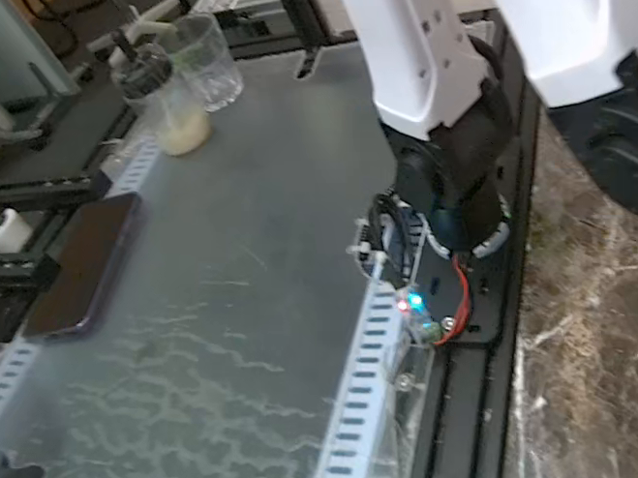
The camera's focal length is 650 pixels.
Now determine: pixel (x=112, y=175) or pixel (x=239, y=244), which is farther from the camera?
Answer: Pixel (x=112, y=175).
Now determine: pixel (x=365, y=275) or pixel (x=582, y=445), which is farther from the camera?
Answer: Pixel (x=365, y=275).
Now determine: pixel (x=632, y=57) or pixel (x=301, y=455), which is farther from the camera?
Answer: Pixel (x=301, y=455).
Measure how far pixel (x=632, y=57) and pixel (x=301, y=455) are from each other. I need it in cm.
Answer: 35.6 centimetres.
